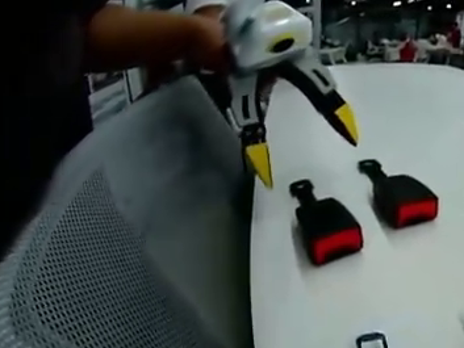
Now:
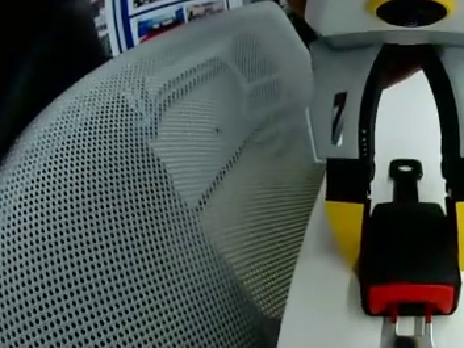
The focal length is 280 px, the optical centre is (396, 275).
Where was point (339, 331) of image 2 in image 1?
[286, 285]
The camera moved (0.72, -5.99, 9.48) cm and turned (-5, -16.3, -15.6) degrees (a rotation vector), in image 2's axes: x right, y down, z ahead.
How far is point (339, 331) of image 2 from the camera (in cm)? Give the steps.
Match in image 1: (286, 285)
Lens distortion: too large to triangulate
Depth: about 15.2 cm
